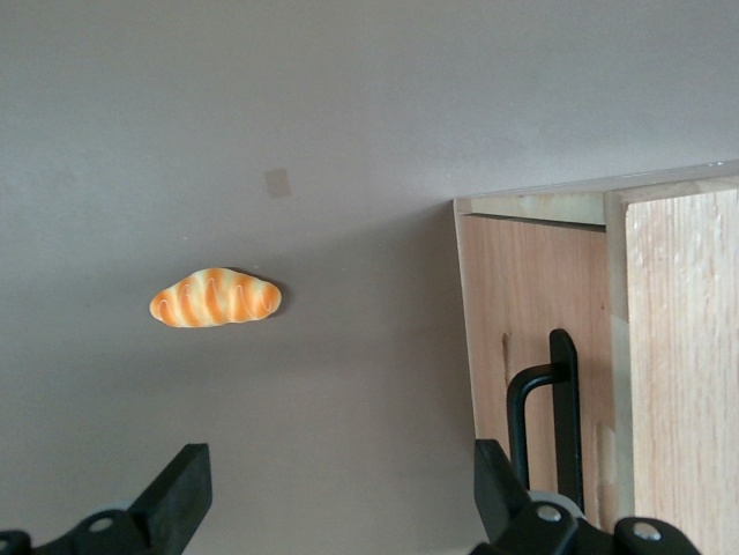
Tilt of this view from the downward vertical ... 10°
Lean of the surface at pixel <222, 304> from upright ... 77°
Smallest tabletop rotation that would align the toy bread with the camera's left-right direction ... 0°
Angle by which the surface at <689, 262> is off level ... 1°
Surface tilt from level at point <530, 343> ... 90°
